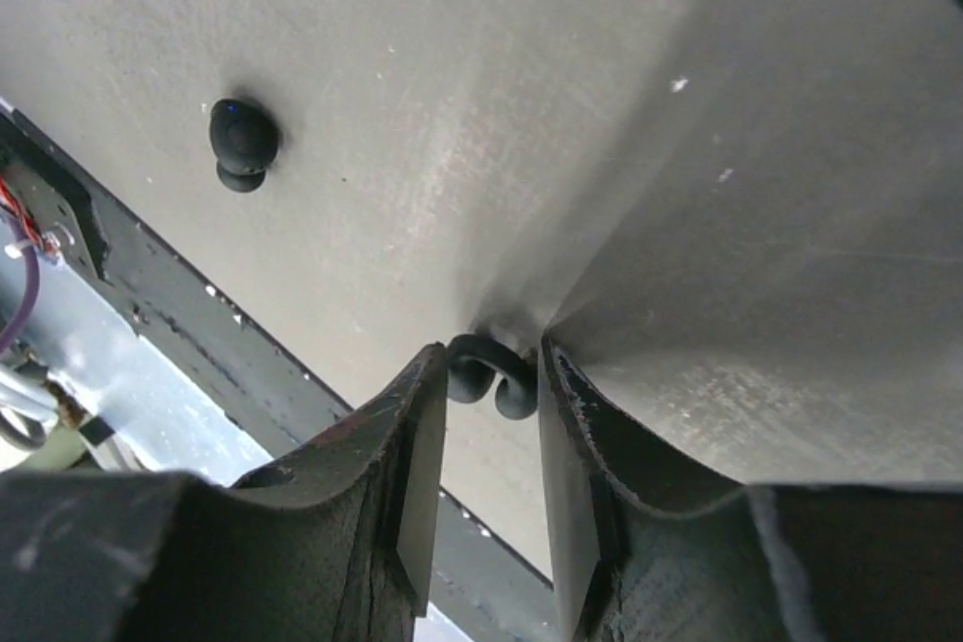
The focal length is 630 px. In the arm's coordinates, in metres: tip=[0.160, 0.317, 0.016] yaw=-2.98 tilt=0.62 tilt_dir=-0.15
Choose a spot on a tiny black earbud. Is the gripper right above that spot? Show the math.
Tiny black earbud: at (242, 131)
Going straight down, the gripper lands at: (499, 354)
Gap right in the image ≈ -0.075 m
Gap up in the image ≈ 0.039 m
Image right, in the arm's axes = (cos(yaw), sin(yaw)) = (cos(-2.98), sin(-2.98)) = (-0.987, -0.161)
Image up, in the arm's axes = (-sin(yaw), cos(yaw)) = (0.161, -0.987)
Move = gap right · image right + gap up · image up = -0.075 · (-0.987, -0.161) + 0.039 · (0.161, -0.987) = (0.080, -0.026) m
New position = tip + move = (0.160, 0.317) + (0.080, -0.026) = (0.240, 0.291) m
Distance to move = √(0.080² + (-0.026)²) = 0.084 m
Lined up (within 0.02 m)? 0.084 ≥ 0.02, so no
